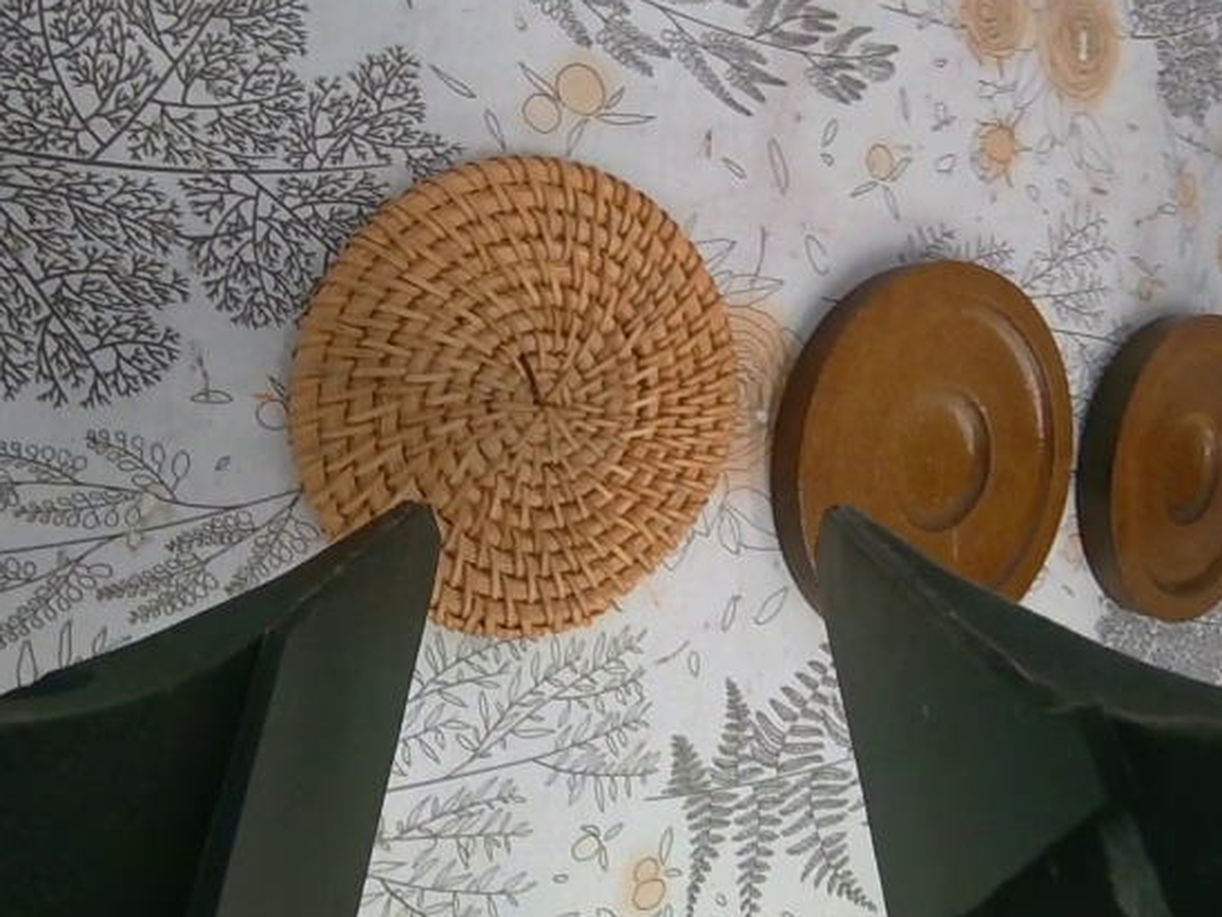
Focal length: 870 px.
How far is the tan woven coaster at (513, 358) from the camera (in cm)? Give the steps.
True size ≈ 9.4 cm
Edges: (345, 252), (689, 525)
Size in pixels = √((689 − 345)² + (525 − 252)²) = 439 px
Distance from the camera = focal length × true size ÷ size in pixels = 870 × 9.4 ÷ 439 = 18.6 cm
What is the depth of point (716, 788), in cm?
21.9
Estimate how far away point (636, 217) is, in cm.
18.6
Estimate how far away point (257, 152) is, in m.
0.155
